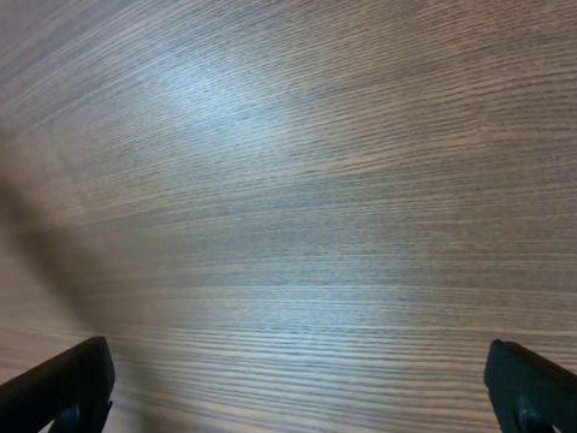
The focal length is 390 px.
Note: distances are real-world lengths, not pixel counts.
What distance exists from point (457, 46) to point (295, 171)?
0.126 m

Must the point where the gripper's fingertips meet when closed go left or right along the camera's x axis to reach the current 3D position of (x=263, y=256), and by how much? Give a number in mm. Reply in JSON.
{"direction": "left", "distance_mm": 24}

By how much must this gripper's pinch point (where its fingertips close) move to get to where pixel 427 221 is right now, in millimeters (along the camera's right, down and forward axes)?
(84, -31, 150)

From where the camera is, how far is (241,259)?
1.071 ft

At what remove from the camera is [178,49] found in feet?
0.926

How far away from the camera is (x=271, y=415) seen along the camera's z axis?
38.3cm

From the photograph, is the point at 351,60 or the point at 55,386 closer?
the point at 55,386

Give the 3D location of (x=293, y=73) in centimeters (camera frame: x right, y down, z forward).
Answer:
(0.4, -9.1, 25.0)

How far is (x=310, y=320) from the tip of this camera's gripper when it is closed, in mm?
228

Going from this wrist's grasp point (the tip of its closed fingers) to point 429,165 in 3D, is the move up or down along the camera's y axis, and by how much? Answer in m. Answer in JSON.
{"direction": "up", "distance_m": 0.065}

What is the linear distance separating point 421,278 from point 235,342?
0.192 m

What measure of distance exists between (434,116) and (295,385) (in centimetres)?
26.1

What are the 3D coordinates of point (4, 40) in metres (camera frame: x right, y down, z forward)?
(-0.256, -0.159, 0.361)

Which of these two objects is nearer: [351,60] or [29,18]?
[351,60]

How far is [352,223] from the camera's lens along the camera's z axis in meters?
0.268

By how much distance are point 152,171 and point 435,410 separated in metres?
0.299

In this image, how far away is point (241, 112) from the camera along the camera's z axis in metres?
0.277

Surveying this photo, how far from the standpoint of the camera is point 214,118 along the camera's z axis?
0.289 meters

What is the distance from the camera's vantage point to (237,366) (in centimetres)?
37.8

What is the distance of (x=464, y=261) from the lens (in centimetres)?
24.3

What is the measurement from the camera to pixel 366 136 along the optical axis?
0.243 meters

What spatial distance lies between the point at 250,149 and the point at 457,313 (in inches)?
7.22

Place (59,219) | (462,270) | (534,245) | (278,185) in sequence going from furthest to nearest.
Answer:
(59,219) → (278,185) → (462,270) → (534,245)

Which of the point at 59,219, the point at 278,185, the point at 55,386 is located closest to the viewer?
the point at 55,386

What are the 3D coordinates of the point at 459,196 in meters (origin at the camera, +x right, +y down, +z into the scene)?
(0.103, -0.012, 0.230)

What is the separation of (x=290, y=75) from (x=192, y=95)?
0.081 m
